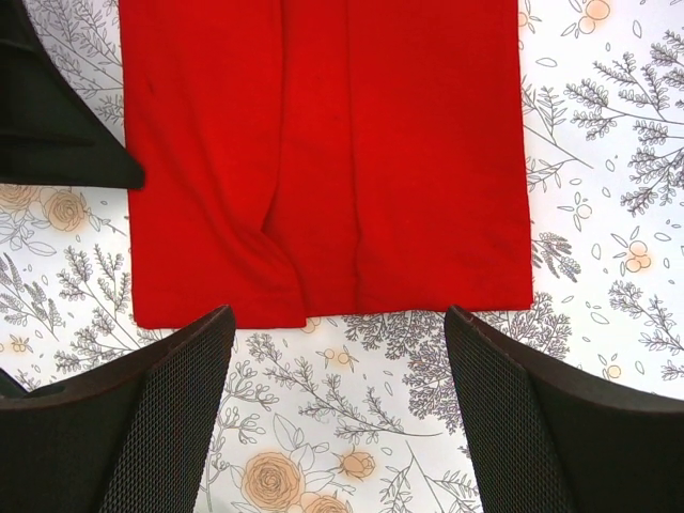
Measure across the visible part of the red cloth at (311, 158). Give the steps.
Real span ≈ 22.7 cm
Edge pixels: (144, 166), (522, 148)
Span in the image = sqrt((522 - 144)^2 + (166 - 148)^2) = 378 px
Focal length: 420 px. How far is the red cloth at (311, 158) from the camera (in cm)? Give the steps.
Depth = focal length * real span / span in the image = 420 * 22.7 / 378 = 25.2 cm
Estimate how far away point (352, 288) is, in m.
0.251
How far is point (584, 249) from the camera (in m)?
0.240
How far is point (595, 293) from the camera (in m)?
0.240
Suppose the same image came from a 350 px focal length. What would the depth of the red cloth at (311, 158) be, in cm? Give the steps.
Depth = focal length * real span / span in the image = 350 * 22.7 / 378 = 21.0 cm
